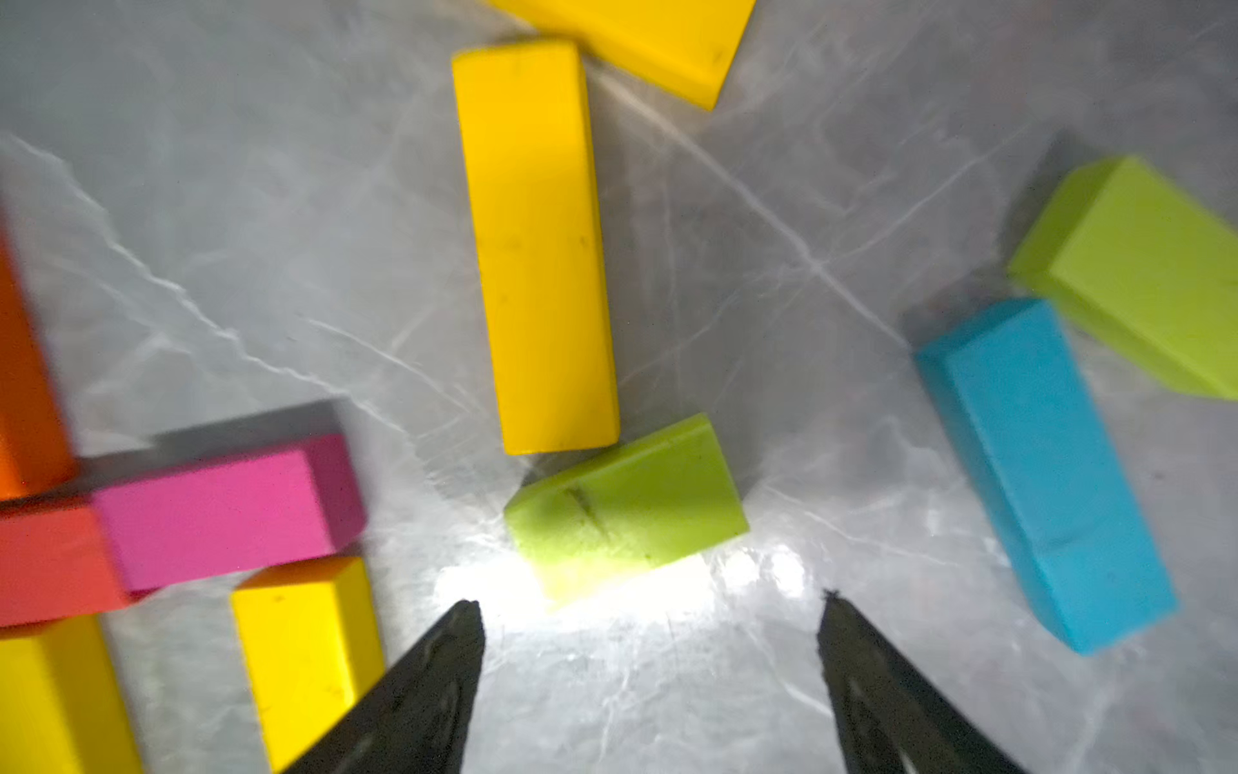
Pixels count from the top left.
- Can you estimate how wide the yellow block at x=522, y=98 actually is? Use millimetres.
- 30 mm
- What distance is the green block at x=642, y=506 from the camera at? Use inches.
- 4.5 in
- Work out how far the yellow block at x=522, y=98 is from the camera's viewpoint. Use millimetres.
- 102 mm
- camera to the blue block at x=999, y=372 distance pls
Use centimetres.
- 11.0 cm
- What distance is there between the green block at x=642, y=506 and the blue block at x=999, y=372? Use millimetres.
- 96 mm
